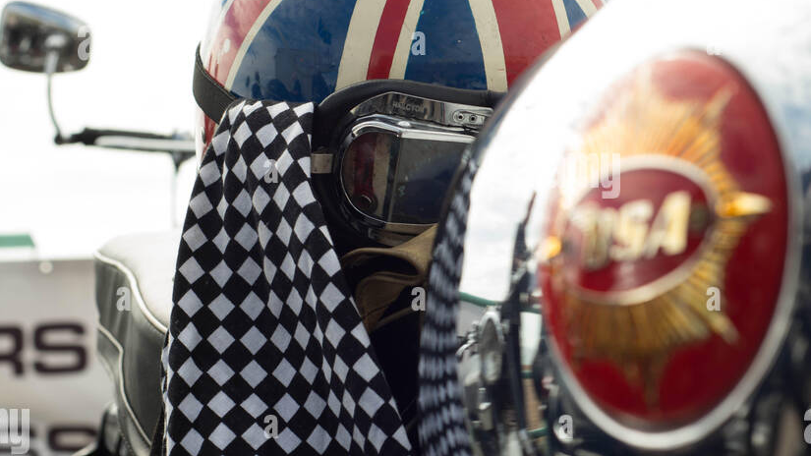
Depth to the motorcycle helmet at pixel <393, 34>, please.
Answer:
approx. 979 millimeters
